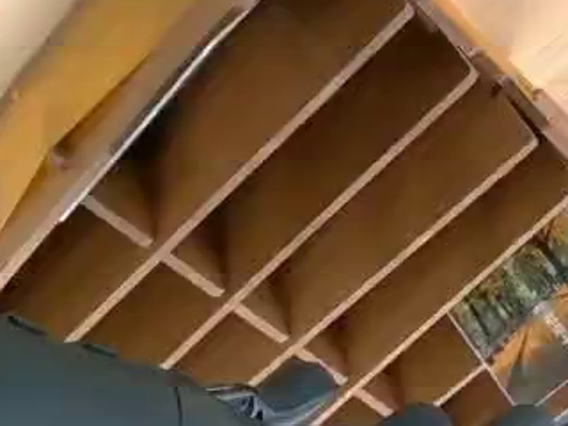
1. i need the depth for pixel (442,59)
About 213 mm.
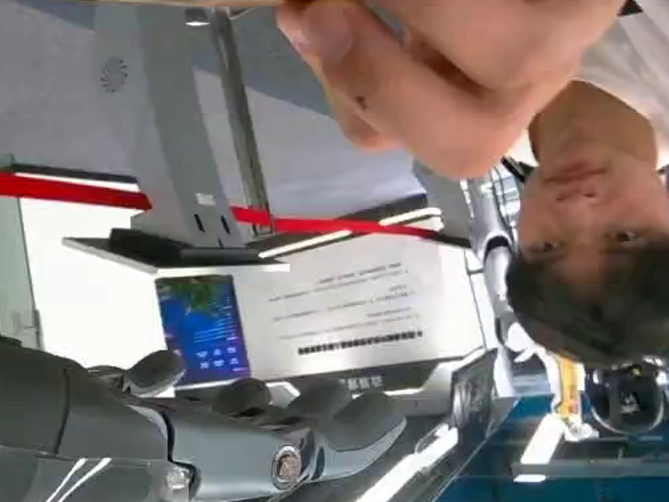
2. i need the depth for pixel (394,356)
About 7847 mm.
